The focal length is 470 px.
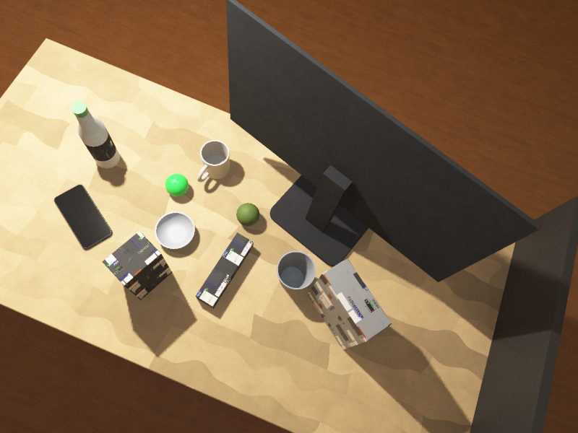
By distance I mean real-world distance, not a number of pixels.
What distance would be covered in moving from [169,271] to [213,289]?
0.370 ft

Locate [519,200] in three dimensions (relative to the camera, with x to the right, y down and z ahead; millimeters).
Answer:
(979, -69, 2010)

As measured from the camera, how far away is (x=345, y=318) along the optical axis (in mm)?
938

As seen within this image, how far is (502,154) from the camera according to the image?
207.9 cm

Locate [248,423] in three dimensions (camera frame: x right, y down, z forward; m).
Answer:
(-0.139, 0.705, 1.614)

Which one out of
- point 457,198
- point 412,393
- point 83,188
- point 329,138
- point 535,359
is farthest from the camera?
point 83,188

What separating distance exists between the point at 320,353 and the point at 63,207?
2.301 ft

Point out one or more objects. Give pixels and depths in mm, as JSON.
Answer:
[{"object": "box", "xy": [225, 270], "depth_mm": 1093}, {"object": "ball", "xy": [248, 214], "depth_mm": 1127}]

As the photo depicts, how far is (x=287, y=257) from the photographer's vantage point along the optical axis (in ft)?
3.571

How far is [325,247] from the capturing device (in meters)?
1.165

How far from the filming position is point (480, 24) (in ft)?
7.605

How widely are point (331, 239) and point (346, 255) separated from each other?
0.053 meters

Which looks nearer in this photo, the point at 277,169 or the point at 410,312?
the point at 410,312

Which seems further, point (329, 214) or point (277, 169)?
point (277, 169)

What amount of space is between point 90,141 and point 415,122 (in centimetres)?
145.6

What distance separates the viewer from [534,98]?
2.198 m

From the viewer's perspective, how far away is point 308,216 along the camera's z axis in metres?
1.158

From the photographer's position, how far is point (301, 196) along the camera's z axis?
1205 mm
